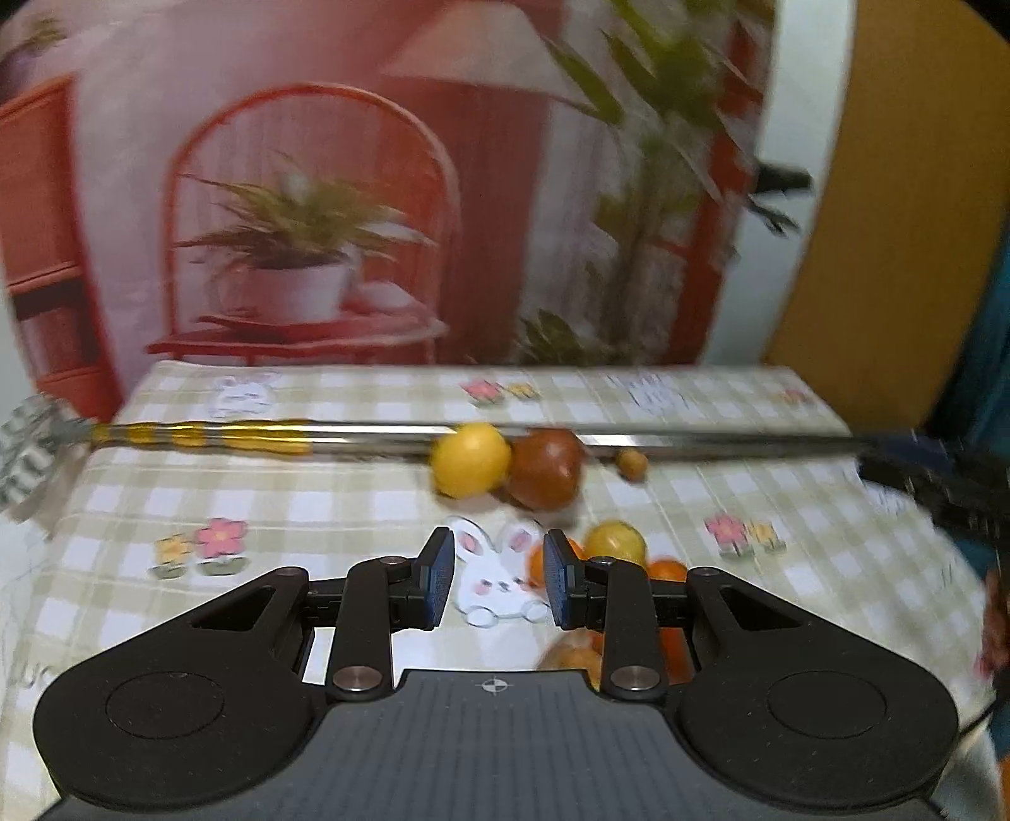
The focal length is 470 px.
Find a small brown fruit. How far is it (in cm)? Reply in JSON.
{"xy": [632, 465], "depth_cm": 39.4}
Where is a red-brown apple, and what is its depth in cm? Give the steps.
Location: (546, 469)
Opposite edges: (535, 513), (552, 428)
Apparent span = sqrt((552 - 535)**2 + (513 - 428)**2) = 87 px
Actual span ~ 6.4 cm
Distance from the camera = focal length * actual span / apparent span = 470 * 6.4 / 87 = 34.6 cm
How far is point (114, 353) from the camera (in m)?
0.544
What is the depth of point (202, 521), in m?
0.302
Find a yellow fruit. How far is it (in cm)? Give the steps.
Location: (471, 460)
Opposite edges: (430, 468), (512, 453)
Apparent span = sqrt((512 - 430)**2 + (468 - 453)**2) = 83 px
Actual span ~ 6.2 cm
Distance from the camera = focal length * actual span / apparent span = 470 * 6.2 / 83 = 35.1 cm
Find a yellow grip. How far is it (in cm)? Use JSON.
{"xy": [263, 434], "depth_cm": 36.4}
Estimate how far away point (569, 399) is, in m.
0.503
